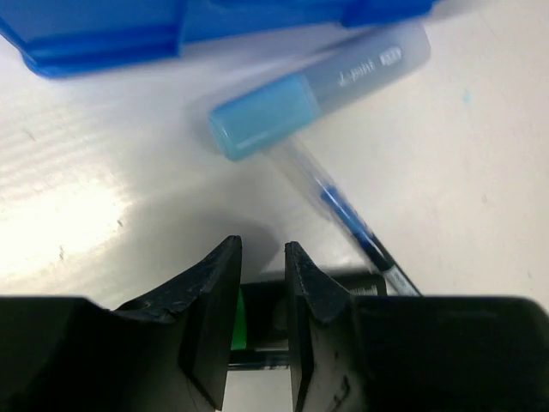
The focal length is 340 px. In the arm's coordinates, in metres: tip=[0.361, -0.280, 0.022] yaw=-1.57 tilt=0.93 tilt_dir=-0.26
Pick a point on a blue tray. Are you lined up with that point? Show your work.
Blue tray: pixel (63, 38)
Going straight down, the gripper lands at: (255, 244)
Error right in the picture ≈ -0.073 m
Error up in the picture ≈ 0.073 m
Picture right, in the arm's axes = (cos(yaw), sin(yaw)) = (cos(-1.57), sin(-1.57)) = (0.001, -1.000)
Picture up, in the arm's axes = (-sin(yaw), cos(yaw)) = (1.000, 0.001)
Move = error right * picture right + error up * picture up = -0.073 * (0.001, -1.000) + 0.073 * (1.000, 0.001) = (0.073, 0.073) m
New position = tip + move = (0.361, -0.280) + (0.073, 0.073) = (0.434, -0.207) m
Distance to move = sqrt(0.073^2 + 0.073^2) = 0.103 m
Lined up (within 0.02 m)? 0.103 >= 0.02, so no
